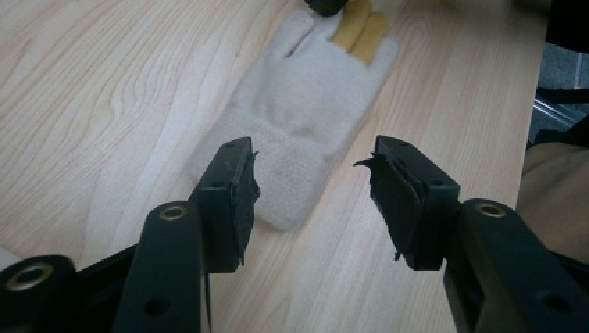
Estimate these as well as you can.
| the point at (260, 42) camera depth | 0.234 meters |
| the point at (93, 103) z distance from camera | 0.195 meters |
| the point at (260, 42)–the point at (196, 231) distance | 0.199 meters |
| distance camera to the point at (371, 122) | 0.224 meters |
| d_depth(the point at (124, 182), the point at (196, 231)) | 0.111 meters |
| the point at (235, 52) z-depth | 0.227 meters |
